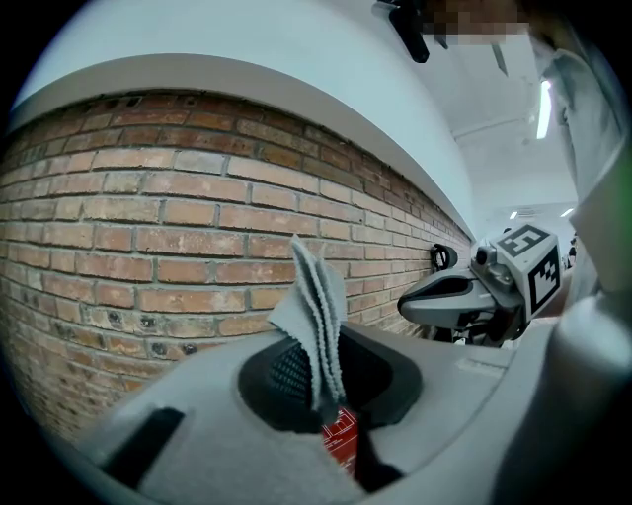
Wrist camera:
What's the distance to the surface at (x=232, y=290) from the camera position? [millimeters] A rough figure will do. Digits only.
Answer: 288
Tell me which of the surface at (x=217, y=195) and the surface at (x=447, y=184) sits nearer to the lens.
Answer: surface at (x=217, y=195)
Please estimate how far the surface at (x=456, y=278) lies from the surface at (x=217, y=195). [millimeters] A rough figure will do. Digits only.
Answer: 440
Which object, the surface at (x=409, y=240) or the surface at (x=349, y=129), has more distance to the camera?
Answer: surface at (x=409, y=240)
